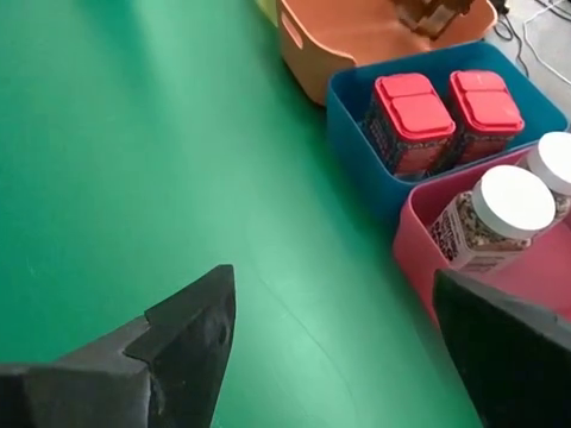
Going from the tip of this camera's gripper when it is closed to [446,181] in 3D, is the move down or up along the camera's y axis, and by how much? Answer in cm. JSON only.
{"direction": "up", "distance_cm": 4.3}

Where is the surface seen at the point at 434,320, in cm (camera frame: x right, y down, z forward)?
(11.5, 8.2, 29.0)

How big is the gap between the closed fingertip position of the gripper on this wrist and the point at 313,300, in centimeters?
19.1

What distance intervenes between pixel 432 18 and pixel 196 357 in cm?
47.7

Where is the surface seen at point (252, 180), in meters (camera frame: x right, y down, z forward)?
(-0.029, -0.030, 0.348)

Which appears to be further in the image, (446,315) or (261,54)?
(261,54)

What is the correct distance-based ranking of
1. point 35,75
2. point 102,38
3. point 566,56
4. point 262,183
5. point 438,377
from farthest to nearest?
point 566,56
point 102,38
point 35,75
point 262,183
point 438,377

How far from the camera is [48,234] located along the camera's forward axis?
30.7 centimetres

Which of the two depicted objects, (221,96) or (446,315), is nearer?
(446,315)

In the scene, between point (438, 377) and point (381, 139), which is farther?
point (381, 139)

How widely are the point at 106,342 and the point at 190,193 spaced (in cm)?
28.0

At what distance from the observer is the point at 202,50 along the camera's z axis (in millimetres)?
438

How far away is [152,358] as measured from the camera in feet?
0.194

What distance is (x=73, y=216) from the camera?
31.6 centimetres

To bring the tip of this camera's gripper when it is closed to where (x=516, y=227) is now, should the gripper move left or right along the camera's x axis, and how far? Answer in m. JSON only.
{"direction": "right", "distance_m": 0.115}

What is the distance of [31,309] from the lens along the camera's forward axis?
0.276 metres

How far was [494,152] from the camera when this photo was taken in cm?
30.9

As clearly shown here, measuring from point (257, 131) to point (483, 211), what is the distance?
0.228 meters

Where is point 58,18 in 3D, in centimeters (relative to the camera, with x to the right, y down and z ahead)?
(-25.9, -22.4, 44.7)

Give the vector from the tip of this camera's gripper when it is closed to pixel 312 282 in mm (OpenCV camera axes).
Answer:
(6, 35, 193)

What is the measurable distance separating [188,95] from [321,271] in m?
0.230

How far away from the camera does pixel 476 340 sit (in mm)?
81

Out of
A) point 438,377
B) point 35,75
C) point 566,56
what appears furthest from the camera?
point 566,56

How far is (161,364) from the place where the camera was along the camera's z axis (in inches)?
2.43

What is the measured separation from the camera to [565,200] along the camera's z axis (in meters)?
0.241

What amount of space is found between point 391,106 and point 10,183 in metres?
0.319

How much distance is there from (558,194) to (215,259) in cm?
24.6
